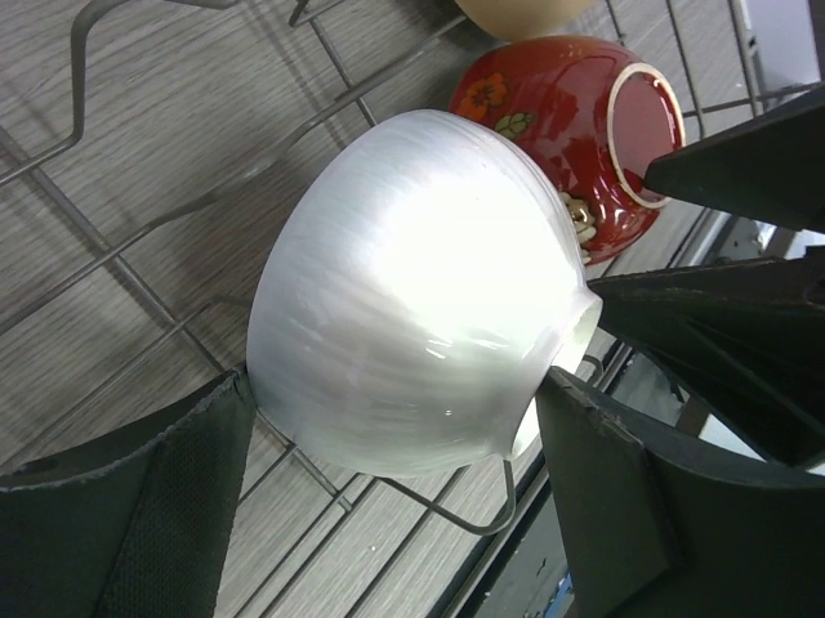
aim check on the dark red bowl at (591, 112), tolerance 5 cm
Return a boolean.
false
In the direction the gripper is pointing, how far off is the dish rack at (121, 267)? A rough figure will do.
4 cm
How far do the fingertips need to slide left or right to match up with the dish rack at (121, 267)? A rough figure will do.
9 cm left
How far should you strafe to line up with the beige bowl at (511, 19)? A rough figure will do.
5 cm right
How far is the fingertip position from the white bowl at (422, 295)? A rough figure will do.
4 cm
